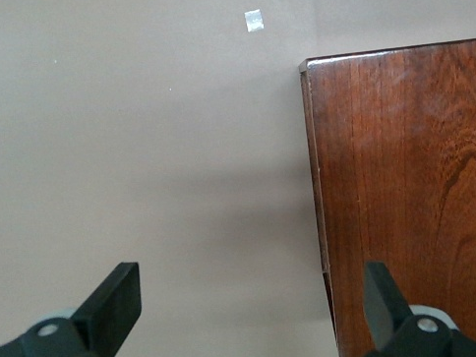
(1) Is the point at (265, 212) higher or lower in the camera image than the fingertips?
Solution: higher
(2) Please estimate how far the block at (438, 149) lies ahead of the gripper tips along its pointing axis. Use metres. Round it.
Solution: 0.22m
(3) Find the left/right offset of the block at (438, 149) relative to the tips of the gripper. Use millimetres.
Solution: right 174mm
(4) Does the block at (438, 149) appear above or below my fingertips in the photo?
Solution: above
